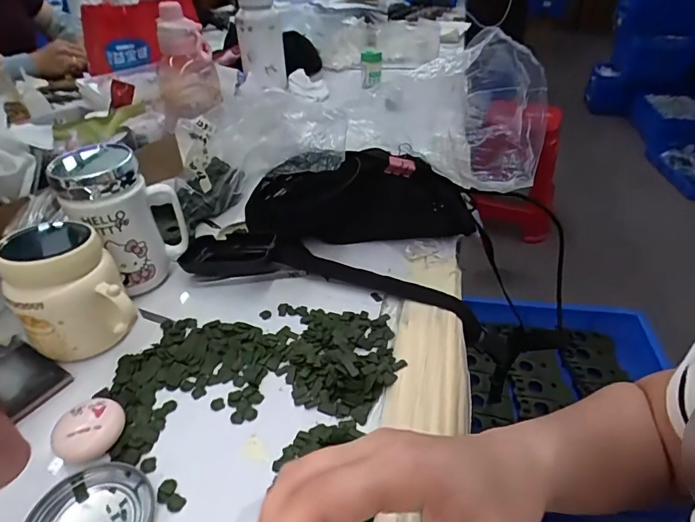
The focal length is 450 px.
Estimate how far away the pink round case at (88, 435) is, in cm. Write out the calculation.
Opposite edges: (52, 430), (123, 429)
Actual size ≈ 5.4 cm
Size in the image = √((123 - 52)² + (430 - 429)²) = 71 px
Distance = focal length × actual size / size in the image = 450 × 5.4 / 71 = 34.2 cm
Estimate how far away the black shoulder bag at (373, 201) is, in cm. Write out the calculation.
Opposite edges: (245, 206), (462, 191)
Actual size ≈ 25.1 cm
Size in the image = √((462 - 245)² + (206 - 191)²) = 218 px
Distance = focal length × actual size / size in the image = 450 × 25.1 / 218 = 51.8 cm
